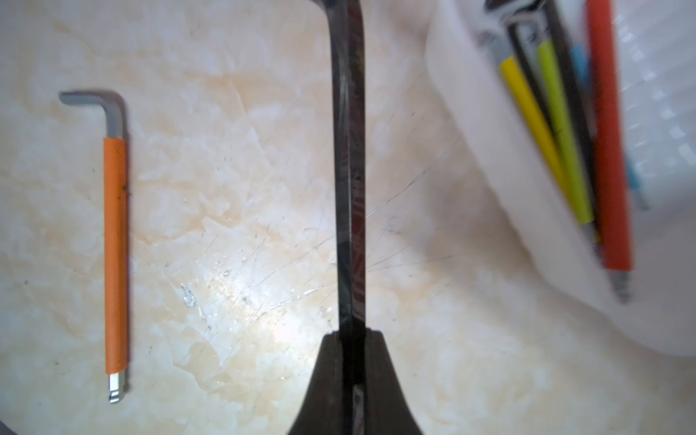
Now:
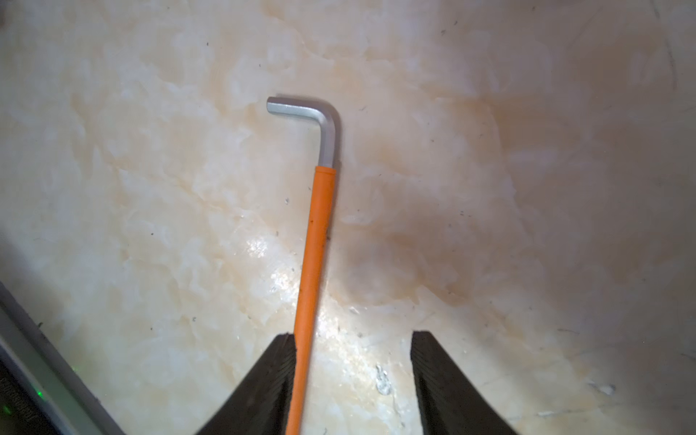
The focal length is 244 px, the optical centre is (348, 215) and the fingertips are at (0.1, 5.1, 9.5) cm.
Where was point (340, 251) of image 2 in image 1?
[140, 202]
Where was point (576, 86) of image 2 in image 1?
[285, 60]
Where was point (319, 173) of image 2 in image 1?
[108, 143]
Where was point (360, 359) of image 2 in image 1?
[169, 284]
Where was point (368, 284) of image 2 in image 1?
[166, 223]
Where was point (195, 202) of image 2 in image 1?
[15, 184]
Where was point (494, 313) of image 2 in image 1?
[260, 227]
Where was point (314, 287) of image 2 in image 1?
[119, 234]
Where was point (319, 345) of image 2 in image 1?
[134, 280]
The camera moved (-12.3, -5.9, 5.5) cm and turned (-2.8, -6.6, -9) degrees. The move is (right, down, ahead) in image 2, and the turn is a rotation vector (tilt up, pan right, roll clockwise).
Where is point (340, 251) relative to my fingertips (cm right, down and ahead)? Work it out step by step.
In image 1: (140, 202)
Lens distortion: small
Corrected for the turn = (140, 202) rotated by (2.8, 6.6, 9) degrees = (188, 164)
Disparity in x = 188 - 340 = -152 px
Pixels from centre = 188 - 348 = -160 px
Depth = (focal length · move right - pixels from centre · move ahead) / disparity = (244 · (-12.3) - (-160) · 5.5) / (-152) = (-3001.2 - (-880)) / (-152) = -2121.2 / (-152) = 14.0 cm
Right of the camera ≈ -0.4 cm
Down from the camera ≈ 1.9 cm
Offset = (right, down, depth) - fingertips = (-0.4, 1.9, 14.0) - (0.1, 5.1, 9.5) = (-0.5, -3.2, 4.5) cm
Is that point where the fingertips would close? no
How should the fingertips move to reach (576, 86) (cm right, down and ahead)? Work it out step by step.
In image 1: (285, 60)
Lens distortion: small
Corrected for the turn = (285, 60) rotated by (2.8, 6.6, 9) degrees = (339, 40)
Disparity in x = 339 - 576 = -237 px
Pixels from centre = 339 - 348 = -9 px
Depth = (focal length · move right - pixels from centre · move ahead) / disparity = (244 · (-12.3) - (-9) · 5.5) / (-237) = (-3001.2 - (-49.5)) / (-237) = -2951.7 / (-237) = 12.5 cm
Right of the camera ≈ 11.7 cm
Down from the camera ≈ -6.1 cm
Offset = (right, down, depth) - fingertips = (11.7, -6.1, 12.5) - (0.1, 5.1, 9.5) = (11.6, -11.2, 3.0) cm
Is that point where the fingertips would close? no
